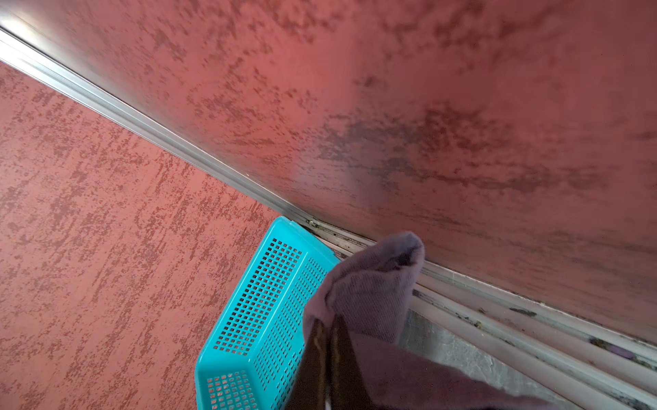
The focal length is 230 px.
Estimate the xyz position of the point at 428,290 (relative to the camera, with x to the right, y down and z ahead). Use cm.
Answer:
(16.3, 13.5, 36.2)

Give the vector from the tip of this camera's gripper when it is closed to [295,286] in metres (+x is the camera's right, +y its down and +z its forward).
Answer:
(-0.066, 0.135, 0.432)

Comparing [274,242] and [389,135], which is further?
[274,242]

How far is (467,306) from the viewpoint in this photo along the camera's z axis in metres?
0.32

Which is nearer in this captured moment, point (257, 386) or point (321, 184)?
point (321, 184)

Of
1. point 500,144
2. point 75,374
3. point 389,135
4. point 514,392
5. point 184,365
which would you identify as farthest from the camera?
point 184,365

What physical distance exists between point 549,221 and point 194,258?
55.6 centimetres

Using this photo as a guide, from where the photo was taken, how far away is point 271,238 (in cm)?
50.0

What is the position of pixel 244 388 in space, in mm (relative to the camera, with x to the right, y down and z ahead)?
(-162, 361, 469)

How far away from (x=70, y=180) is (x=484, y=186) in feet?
1.78

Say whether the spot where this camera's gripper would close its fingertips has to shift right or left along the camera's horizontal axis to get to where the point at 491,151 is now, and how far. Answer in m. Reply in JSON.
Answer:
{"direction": "right", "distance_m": 0.062}

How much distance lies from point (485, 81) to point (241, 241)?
0.57m

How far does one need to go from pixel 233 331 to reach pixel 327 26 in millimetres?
570

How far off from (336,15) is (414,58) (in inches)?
0.94

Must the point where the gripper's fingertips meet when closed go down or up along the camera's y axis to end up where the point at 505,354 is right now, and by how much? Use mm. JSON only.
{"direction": "down", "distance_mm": 118}

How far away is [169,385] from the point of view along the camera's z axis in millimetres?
497

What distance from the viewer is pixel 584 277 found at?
0.15m

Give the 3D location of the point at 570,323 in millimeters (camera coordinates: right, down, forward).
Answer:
(288, 137, 271)

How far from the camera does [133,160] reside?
0.41m

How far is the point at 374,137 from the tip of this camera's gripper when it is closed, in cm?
8.4

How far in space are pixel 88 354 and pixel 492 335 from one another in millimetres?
643

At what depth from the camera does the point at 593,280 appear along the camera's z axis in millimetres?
146

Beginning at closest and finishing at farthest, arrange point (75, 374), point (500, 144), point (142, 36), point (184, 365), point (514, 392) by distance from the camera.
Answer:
point (500, 144) < point (142, 36) < point (514, 392) < point (75, 374) < point (184, 365)

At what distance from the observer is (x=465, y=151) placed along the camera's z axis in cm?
9.0

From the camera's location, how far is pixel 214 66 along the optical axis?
12.1 centimetres

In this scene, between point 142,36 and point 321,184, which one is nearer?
point 142,36

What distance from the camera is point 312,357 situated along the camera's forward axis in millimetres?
71
